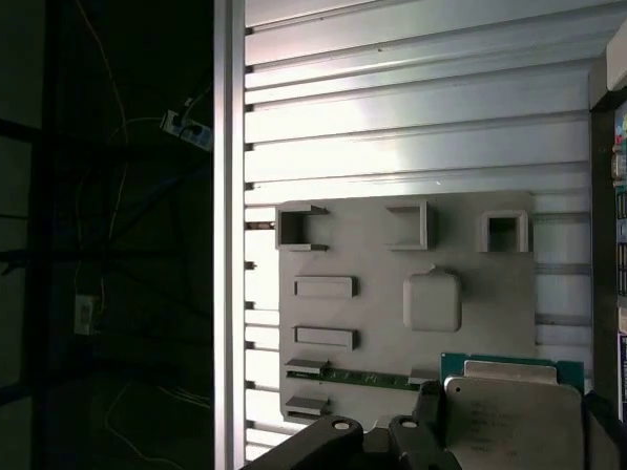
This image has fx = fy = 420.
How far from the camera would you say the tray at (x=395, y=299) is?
34.3 cm

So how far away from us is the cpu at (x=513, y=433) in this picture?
14.4 cm

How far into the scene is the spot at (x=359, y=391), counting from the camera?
34.7 cm

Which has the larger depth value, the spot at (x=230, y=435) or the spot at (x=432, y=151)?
the spot at (x=230, y=435)

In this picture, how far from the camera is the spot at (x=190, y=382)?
136.2 cm

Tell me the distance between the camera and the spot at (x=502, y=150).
31.6 cm

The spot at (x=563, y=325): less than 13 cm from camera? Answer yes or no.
no

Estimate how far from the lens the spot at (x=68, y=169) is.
163.0 cm

